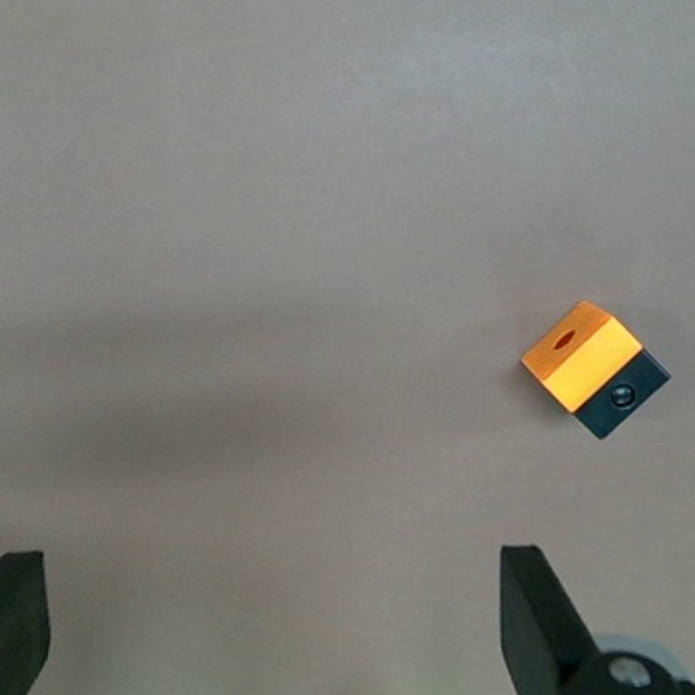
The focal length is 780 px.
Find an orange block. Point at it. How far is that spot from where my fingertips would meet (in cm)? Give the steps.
Where the fingertips would meet: at (273, 562), depth: about 16.4 cm
Orange block: at (588, 346), depth: about 56.5 cm
Ahead = object depth - fingertip depth = 56.5 - 16.4 = 40.1 cm
Right of the fingertips: about 20.4 cm
Down from the fingertips: about -1.2 cm
Total distance = sqrt(ahead^2 + right^2 + down^2) = sqrt(40.1^2 + 20.4^2 + (-1.2)^2) = 45.0 cm
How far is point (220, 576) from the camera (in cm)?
68.2
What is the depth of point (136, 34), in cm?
61.3
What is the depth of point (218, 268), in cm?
64.0
